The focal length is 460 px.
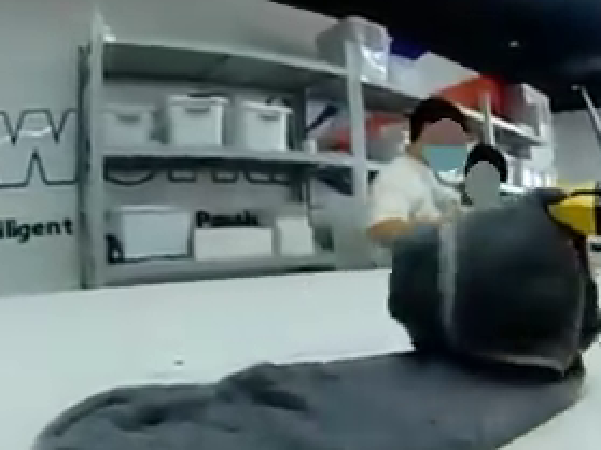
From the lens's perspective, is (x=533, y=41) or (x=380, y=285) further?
(x=533, y=41)

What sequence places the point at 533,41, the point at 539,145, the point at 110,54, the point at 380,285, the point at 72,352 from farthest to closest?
1. the point at 539,145
2. the point at 533,41
3. the point at 110,54
4. the point at 380,285
5. the point at 72,352

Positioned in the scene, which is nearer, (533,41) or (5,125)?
(5,125)

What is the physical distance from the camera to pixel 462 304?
0.343 m

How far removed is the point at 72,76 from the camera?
240.4 centimetres

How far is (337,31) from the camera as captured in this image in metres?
3.010

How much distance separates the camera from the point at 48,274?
230.5 centimetres

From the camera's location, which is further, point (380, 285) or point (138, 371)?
point (380, 285)

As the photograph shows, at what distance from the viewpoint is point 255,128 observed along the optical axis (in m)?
2.351

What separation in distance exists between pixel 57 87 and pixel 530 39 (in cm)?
415.2

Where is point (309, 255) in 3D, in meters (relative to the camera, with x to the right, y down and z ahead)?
(0.049, 0.169, 2.604)

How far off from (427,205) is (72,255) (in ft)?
6.325

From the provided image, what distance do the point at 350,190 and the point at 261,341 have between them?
2942 millimetres

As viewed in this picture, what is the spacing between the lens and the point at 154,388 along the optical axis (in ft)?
0.856

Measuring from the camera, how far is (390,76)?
10.128 ft

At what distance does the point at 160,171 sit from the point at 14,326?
2.271m

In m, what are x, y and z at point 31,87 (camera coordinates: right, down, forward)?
(-1.502, -0.880, 2.263)

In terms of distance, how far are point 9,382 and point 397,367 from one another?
32.2 centimetres

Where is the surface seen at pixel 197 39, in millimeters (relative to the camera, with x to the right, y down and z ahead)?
(-628, -1272, 2868)

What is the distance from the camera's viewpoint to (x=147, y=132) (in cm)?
219.4

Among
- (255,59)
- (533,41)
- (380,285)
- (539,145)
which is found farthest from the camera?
(539,145)

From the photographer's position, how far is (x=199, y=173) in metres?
2.845

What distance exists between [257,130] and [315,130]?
105.4 cm
